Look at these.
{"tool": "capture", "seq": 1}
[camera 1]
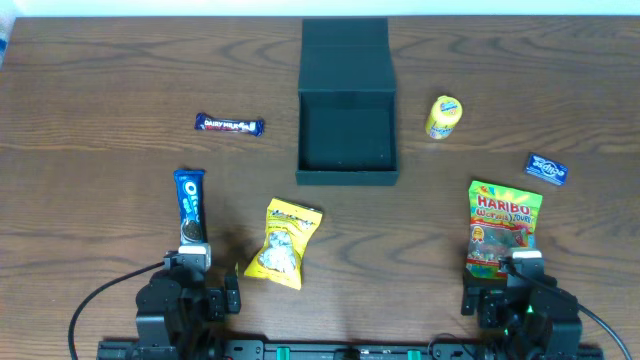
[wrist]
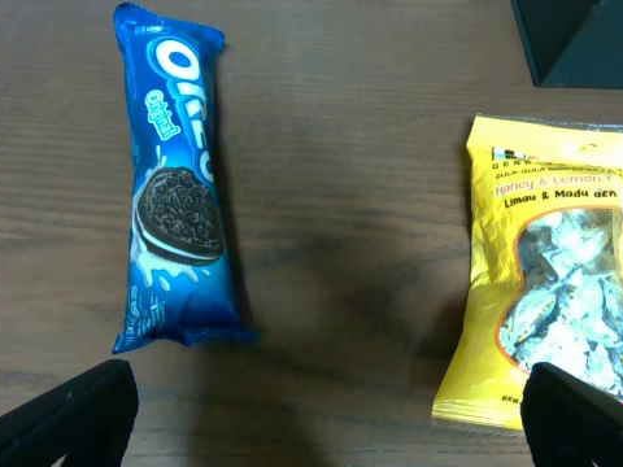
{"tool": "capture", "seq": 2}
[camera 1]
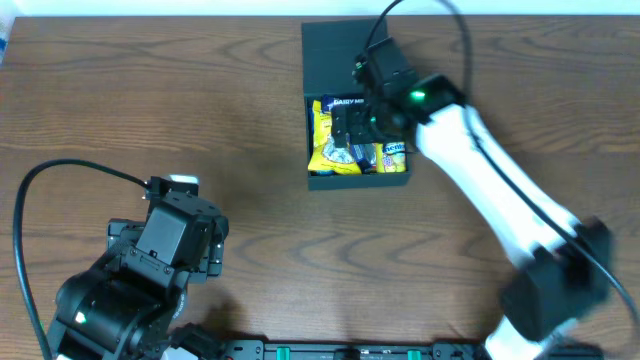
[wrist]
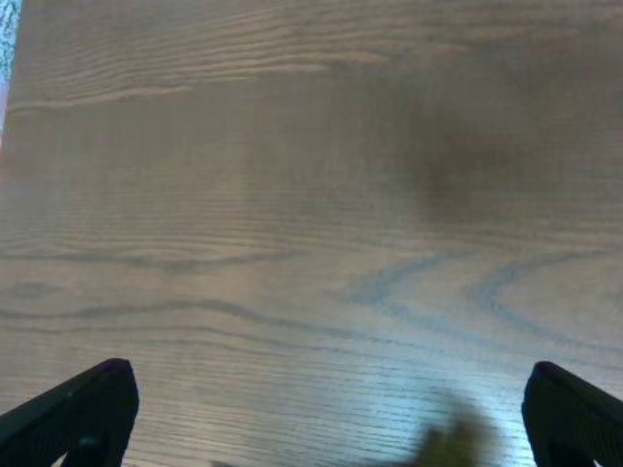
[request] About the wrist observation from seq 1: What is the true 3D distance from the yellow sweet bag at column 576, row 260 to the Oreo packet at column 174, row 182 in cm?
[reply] Estimated: 17.3 cm.
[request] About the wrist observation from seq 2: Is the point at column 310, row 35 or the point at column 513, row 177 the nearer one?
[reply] The point at column 513, row 177, by the look of it.
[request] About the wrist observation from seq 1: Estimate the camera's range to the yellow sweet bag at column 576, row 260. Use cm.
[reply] Maybe 17.2 cm.
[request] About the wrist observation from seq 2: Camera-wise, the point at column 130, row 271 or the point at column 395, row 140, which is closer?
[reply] The point at column 395, row 140.
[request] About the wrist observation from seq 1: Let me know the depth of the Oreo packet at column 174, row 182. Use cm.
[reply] The depth is 18.1 cm.
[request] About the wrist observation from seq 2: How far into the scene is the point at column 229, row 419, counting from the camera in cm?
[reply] It's 39.9 cm away.
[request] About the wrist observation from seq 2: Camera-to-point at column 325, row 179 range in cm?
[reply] About 39.6 cm from the camera.
